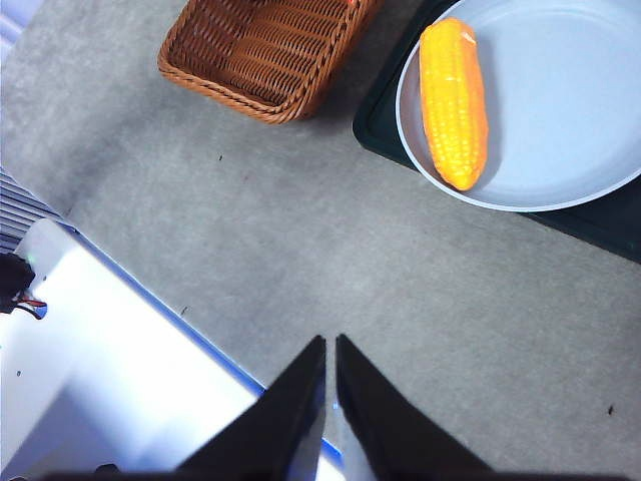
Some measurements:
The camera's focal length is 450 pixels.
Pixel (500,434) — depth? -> ~295 mm.
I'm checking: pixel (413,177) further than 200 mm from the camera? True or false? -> True.
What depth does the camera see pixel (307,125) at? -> ~429 mm.
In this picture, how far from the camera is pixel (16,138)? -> ~614 mm.
